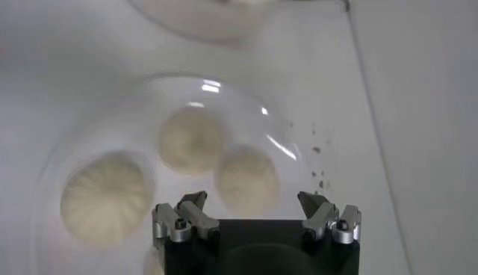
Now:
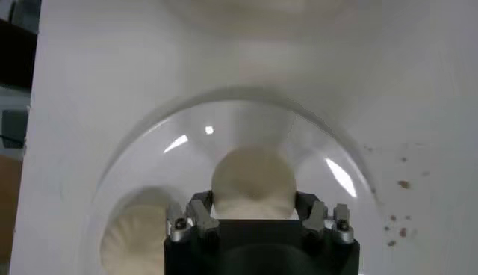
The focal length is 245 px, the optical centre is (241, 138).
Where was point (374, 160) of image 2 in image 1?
[295, 131]
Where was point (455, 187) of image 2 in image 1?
[348, 152]
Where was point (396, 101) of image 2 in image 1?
[306, 90]
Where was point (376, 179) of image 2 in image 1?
[298, 145]
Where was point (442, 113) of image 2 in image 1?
[335, 101]
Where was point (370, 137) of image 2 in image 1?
[291, 114]
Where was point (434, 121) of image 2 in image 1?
[331, 106]
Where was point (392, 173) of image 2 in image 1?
[308, 141]
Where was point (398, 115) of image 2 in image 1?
[308, 100]
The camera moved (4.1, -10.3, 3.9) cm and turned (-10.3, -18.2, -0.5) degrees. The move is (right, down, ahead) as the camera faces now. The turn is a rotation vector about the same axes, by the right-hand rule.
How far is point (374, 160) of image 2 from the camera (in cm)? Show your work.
Same point in image 1: (295, 131)
Lens distortion: small
Corrected for the turn = (295, 131) rotated by (10.3, 18.2, 0.5) degrees = (389, 83)
Parallax in y = 83 - 160 = -77 px
Pixels from centre = 83 - 138 = -55 px
Depth = (focal length * move down - pixels from centre * move ahead) / parallax = (245 * (-10.3) - (-55) * 3.9) / (-77) = (-2523.5 - (-214.5)) / (-77) = -2309 / (-77) = 30.0 cm
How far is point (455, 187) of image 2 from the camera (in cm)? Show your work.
Same point in image 1: (348, 152)
Lens distortion: small
Corrected for the turn = (348, 152) rotated by (10.3, 18.2, 0.5) degrees = (461, 107)
Parallax in y = 107 - 187 = -80 px
Pixels from centre = 107 - 138 = -31 px
Depth = (focal length * move down - pixels from centre * move ahead) / parallax = (245 * (-10.3) - (-31) * 3.9) / (-80) = (-2523.5 - (-120.9)) / (-80) = -2402.6 / (-80) = 30.0 cm
